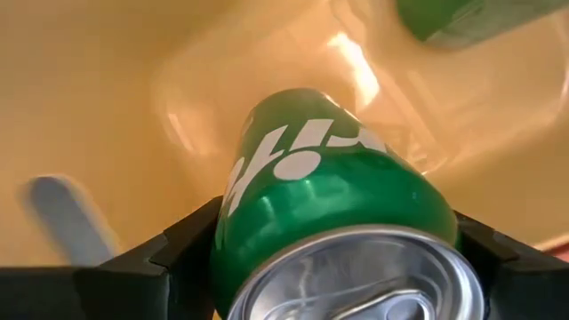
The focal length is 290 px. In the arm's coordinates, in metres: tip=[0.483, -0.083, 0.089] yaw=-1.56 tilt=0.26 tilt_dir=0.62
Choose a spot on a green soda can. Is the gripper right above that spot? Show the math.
Green soda can: at (336, 232)
Spot straight below the gripper: (317, 210)
Error right in the image ≈ 0.006 m
Error up in the image ≈ 0.009 m (measured parallel to the ground, though from here the point appears below the landing spot)
Image right, in the arm's axes = (cos(yaw), sin(yaw)) = (cos(-1.56), sin(-1.56)) = (0.011, -1.000)
Image up, in the arm's axes = (-sin(yaw), cos(yaw)) = (1.000, 0.011)
Move = error right × image right + error up × image up = 0.006 × (0.011, -1.000) + 0.009 × (1.000, 0.011) = (0.009, -0.006) m
Target = tip + move = (0.483, -0.083) + (0.009, -0.006) = (0.492, -0.089) m
Distance to move = √(0.009² + (-0.006)²) = 0.011 m
Lined up (within 0.02 m)? 0.011 < 0.02, so yes
